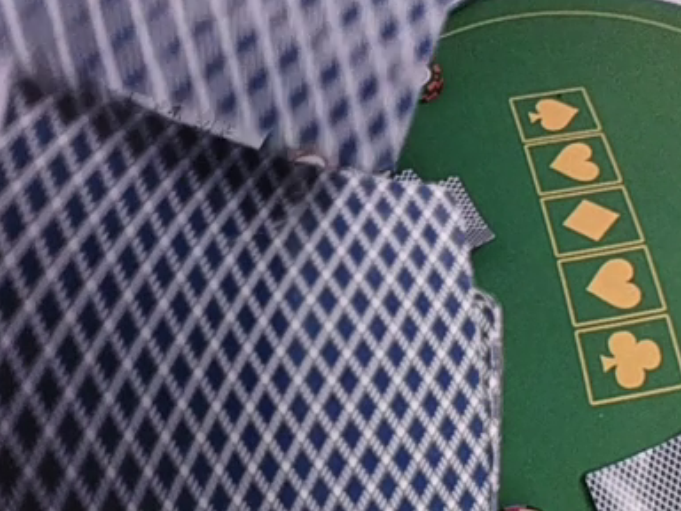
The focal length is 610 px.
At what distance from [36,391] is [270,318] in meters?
0.025

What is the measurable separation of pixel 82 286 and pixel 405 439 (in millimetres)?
38

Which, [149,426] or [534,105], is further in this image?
[534,105]

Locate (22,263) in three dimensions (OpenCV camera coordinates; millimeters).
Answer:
(-27, 0, 47)

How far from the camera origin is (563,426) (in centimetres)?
28.3

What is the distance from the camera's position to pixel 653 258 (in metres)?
0.317

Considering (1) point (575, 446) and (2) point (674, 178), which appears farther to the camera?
(2) point (674, 178)

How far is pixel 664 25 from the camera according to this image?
0.412 meters

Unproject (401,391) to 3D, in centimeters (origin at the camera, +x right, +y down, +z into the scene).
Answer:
(0.7, 1.5, 6.7)

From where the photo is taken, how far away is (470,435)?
0.227 feet

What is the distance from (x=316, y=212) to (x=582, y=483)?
0.849 feet

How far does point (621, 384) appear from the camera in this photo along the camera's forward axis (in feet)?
0.939

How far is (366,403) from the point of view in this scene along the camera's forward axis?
0.212 feet

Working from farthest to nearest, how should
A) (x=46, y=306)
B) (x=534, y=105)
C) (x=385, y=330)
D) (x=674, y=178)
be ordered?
(x=534, y=105), (x=674, y=178), (x=385, y=330), (x=46, y=306)

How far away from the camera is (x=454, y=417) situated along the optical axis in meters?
0.069

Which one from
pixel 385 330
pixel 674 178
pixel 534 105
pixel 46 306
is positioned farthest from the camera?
pixel 534 105

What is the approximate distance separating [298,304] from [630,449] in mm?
268

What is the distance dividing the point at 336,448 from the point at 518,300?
28.3 cm

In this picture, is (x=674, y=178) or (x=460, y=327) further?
(x=674, y=178)

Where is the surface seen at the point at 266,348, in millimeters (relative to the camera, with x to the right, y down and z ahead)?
(-7, 9, 61)

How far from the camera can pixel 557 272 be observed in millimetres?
329

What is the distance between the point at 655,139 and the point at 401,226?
0.357m

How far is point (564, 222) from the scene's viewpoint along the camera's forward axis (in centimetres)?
34.4
